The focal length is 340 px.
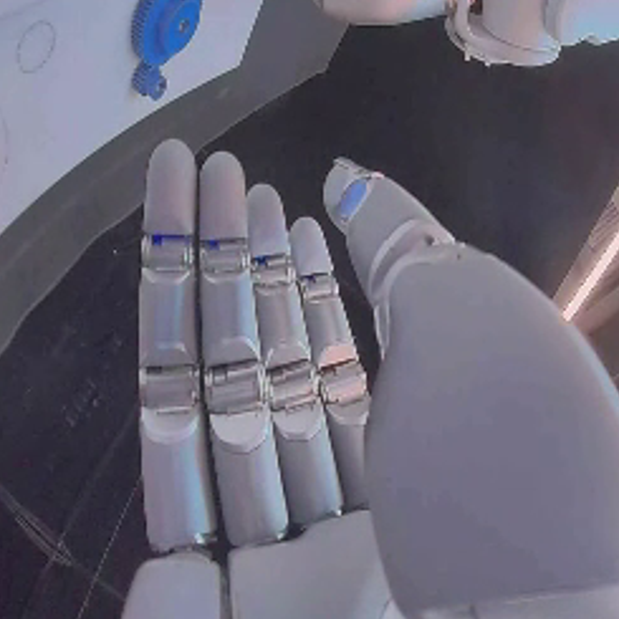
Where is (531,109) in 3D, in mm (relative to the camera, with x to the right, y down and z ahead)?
(724, -560, 902)

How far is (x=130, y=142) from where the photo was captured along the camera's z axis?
286mm

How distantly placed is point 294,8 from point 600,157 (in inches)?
47.39

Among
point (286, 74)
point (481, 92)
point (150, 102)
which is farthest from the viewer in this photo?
point (481, 92)

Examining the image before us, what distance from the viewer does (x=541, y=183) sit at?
972mm

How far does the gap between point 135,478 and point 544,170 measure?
1.422 meters

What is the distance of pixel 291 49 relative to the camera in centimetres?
48.6

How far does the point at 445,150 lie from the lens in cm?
99.6

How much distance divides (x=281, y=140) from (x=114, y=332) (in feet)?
2.077

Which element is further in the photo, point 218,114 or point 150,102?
point 218,114

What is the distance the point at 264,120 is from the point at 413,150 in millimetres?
475

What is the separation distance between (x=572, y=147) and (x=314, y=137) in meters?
0.918

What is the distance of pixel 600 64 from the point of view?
2.589ft

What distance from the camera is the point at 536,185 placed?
0.979 metres

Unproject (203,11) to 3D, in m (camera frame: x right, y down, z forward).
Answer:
(-0.105, -0.202, 0.253)

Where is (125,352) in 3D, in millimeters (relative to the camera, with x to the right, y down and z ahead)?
(-428, 77, 744)

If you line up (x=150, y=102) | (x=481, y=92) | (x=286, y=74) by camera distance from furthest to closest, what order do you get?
(x=481, y=92) > (x=286, y=74) > (x=150, y=102)

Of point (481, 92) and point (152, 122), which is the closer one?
point (152, 122)

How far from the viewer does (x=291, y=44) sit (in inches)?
18.56

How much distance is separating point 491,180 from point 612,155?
1.763 ft

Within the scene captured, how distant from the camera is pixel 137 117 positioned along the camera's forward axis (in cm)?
27.0

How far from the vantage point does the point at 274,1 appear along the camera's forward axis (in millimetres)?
341

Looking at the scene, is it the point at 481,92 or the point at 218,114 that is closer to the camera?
the point at 218,114
